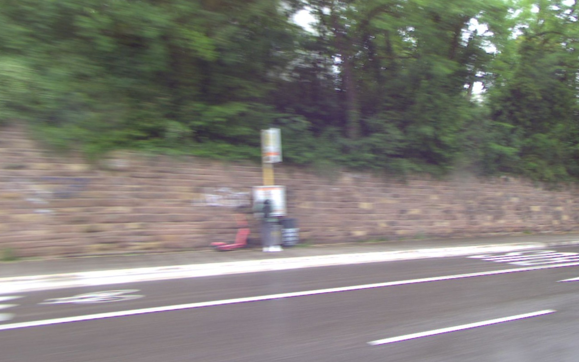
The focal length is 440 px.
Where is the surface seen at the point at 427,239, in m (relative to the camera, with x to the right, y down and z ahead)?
(4.82, 1.98, 15.01)

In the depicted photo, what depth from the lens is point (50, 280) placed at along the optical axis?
9.01 meters

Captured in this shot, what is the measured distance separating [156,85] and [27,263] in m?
5.58

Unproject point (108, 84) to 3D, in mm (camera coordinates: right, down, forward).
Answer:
(-4784, -2472, 12331)

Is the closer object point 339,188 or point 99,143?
point 99,143

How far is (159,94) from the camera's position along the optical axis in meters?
12.6

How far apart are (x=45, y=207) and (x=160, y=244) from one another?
9.22 ft

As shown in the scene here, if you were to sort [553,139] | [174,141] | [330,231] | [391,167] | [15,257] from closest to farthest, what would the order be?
[15,257], [174,141], [330,231], [391,167], [553,139]

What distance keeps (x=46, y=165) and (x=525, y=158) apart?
18037 millimetres

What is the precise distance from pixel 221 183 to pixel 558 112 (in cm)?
1495

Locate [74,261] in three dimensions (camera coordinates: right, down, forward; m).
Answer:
(-5.10, 1.85, 10.98)

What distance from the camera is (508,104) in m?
17.8

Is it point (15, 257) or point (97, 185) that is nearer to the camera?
point (15, 257)

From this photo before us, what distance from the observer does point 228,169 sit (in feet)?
43.4

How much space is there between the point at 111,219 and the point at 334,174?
688 cm

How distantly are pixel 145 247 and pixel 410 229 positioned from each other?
9.21 metres

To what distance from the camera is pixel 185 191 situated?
12663 millimetres

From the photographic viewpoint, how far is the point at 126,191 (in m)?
12.0

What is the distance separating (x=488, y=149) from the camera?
19608mm

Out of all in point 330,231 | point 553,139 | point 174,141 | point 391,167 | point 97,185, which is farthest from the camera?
point 553,139

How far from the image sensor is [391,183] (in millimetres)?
15802

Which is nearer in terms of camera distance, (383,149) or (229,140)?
(229,140)

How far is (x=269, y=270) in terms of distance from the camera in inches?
429
